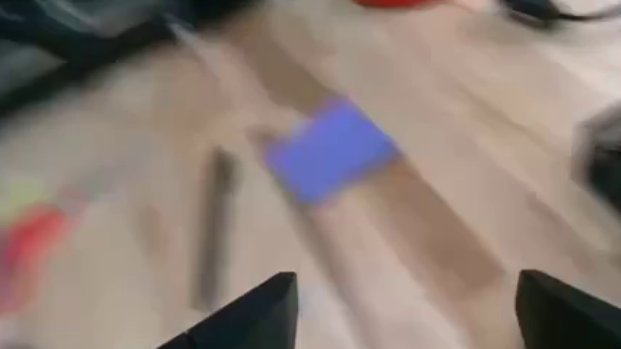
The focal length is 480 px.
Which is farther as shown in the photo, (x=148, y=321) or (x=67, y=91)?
(x=67, y=91)

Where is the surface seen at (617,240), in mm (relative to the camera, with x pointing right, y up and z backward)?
(163, -34, -231)

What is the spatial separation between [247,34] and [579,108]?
13.67 inches

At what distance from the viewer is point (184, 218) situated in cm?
35.9

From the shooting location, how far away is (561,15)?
355 millimetres

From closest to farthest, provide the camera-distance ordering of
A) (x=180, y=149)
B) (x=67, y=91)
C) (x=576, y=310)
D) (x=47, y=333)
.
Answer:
(x=576, y=310), (x=47, y=333), (x=180, y=149), (x=67, y=91)

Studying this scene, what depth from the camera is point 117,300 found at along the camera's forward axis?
326 millimetres

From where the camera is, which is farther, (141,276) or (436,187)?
(141,276)

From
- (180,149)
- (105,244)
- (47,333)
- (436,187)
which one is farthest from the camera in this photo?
(180,149)

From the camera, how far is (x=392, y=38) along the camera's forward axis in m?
0.43

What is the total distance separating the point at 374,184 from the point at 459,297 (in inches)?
4.04

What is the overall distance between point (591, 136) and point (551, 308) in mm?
211

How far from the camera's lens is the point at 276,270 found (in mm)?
297

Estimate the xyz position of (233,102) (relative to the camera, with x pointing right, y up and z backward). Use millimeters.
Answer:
(-68, 63, -444)

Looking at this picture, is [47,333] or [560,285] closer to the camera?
[560,285]

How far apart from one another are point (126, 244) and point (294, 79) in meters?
0.20

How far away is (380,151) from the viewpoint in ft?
1.09

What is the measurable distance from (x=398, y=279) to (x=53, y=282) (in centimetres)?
25.4

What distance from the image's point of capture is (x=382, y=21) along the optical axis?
1.498 feet

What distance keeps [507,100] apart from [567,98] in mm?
40

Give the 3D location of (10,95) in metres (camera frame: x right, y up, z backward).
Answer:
(-0.316, 0.082, -0.554)

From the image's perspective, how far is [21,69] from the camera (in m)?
0.59

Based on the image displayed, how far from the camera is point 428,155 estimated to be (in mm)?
319
